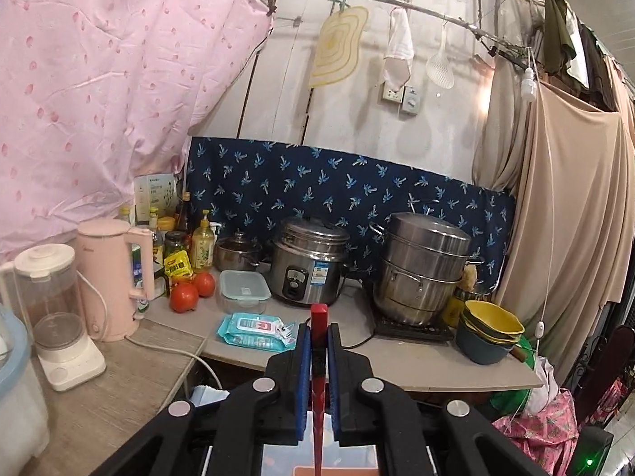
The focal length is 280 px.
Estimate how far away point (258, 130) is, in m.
1.093
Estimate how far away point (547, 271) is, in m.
0.940
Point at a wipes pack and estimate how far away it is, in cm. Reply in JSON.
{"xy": [254, 331], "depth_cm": 64.5}
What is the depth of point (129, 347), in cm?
47.3
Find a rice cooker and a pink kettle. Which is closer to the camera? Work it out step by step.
Rice cooker: pixel (306, 272), depth ≈ 84.4 cm
Pink kettle: pixel (104, 242), depth ≈ 41.3 cm
Compare the depths: 41.3 < 84.4
Answer: pink kettle
